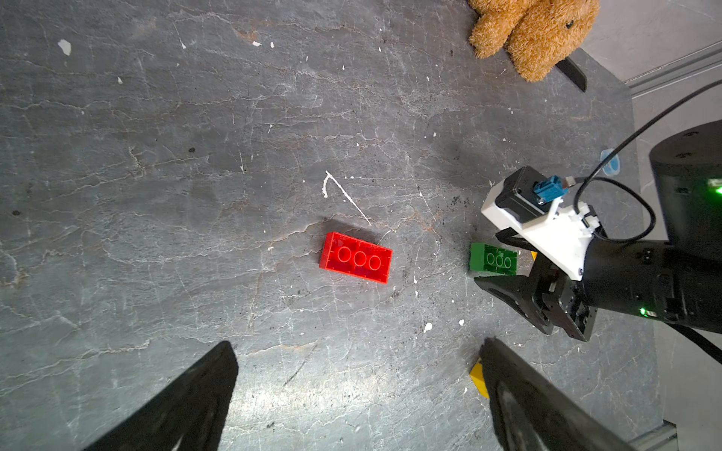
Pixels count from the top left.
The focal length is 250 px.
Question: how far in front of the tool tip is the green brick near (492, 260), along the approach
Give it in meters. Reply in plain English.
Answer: Along the tool axis, the green brick near (492, 260) sits beyond the tool tip by 0.187 m.

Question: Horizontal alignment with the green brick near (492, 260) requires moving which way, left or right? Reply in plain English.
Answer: To reach the green brick near (492, 260), the hand has to go right.

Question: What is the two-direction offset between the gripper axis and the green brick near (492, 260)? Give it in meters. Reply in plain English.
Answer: Aligning the claw with the green brick near (492, 260) in the gripper's own frame takes 0.161 m right and 0.095 m down.

